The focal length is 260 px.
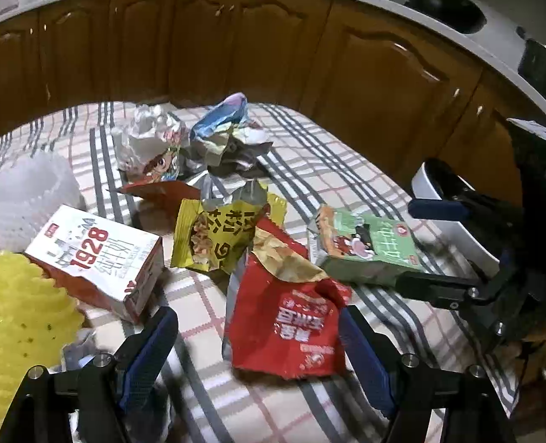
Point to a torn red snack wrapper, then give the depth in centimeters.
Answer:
(289,322), 12.4 centimeters

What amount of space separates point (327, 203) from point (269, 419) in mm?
186

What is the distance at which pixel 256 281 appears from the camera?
0.369 feet

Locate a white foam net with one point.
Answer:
(30,193)

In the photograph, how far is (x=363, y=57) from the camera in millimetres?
577

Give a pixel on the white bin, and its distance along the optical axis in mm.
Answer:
[431,180], 279 mm

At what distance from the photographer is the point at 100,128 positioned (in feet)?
0.781

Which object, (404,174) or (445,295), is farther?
(404,174)

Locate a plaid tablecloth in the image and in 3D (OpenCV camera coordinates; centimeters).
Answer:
[268, 434], at (0.0, 11.2, 10.1)

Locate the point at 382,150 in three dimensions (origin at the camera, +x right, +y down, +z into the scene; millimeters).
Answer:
(316, -209, 679)

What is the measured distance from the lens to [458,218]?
183 millimetres

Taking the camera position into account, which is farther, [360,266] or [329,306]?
[360,266]

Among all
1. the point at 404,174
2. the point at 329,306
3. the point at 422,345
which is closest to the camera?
the point at 329,306

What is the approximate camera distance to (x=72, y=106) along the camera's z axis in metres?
0.897

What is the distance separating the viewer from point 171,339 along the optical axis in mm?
98

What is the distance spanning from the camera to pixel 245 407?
0.110 metres

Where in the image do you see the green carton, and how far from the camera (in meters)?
[364,243], 0.180 meters

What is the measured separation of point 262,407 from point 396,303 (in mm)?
127

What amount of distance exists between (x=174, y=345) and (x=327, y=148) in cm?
27.6

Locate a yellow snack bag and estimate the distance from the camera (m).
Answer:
(218, 234), 0.133 m

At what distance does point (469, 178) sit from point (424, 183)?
40.8 cm

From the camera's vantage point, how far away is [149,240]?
134mm

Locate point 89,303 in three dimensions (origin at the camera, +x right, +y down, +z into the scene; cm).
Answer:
(-11.2, 4.8, 12.3)
